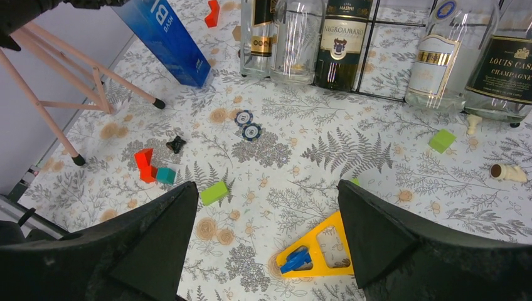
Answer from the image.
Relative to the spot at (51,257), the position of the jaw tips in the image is higher.
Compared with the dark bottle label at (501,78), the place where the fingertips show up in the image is lower.
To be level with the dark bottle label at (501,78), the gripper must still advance 0.243 metres.
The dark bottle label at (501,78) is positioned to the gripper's right.
